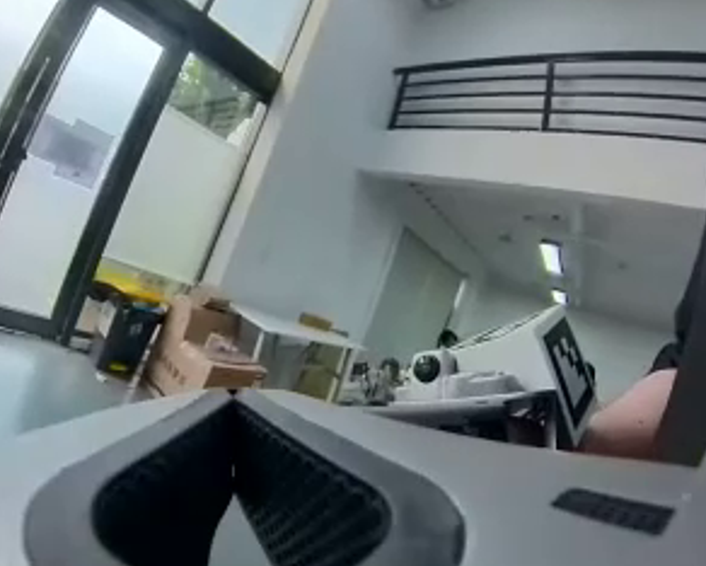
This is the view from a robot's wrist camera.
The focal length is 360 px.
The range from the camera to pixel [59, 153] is 1.66 m.
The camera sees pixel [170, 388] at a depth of 2.06 m.
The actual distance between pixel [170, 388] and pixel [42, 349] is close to 0.88 m.
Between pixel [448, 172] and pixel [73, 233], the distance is 2.93 m.
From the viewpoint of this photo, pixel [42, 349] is 1.78 m away.
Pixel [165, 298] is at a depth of 2.31 m.
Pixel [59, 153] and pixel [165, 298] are 1.23 m apart.
